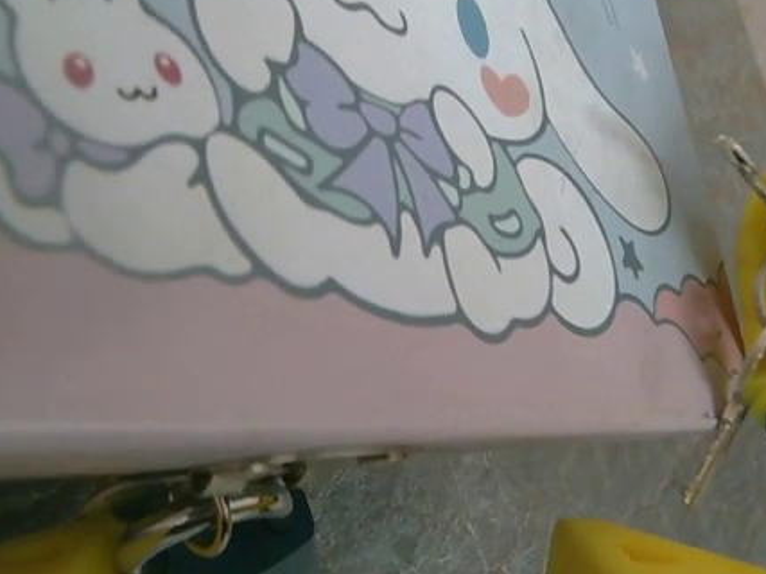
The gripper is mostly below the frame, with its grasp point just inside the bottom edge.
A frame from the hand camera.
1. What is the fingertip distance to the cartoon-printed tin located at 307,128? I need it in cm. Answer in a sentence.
From the fingertips, the distance to the cartoon-printed tin located at 307,128 comes to 6.0 cm.
